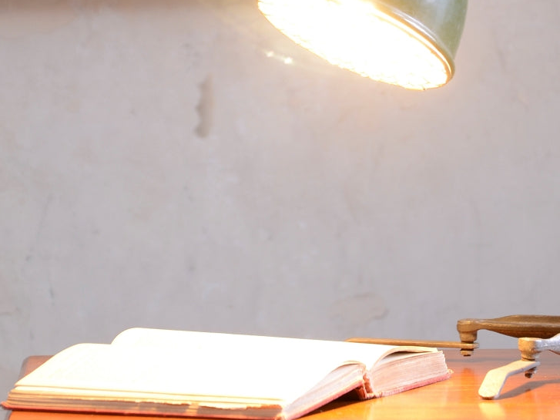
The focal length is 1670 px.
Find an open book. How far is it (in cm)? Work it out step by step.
Location: (219, 375)
Opposite edges: (10, 391), (444, 367)
Span in pixels = √((444 - 10)² + (391 - 367)²) = 435 px
Physical span ≈ 32.3 cm
Distance from the camera = focal length × physical span / span in pixels = 1670 × 32.3 / 435 = 124.0 cm
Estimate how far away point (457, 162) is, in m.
1.86
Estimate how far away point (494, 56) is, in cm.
187.3
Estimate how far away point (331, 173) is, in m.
1.85
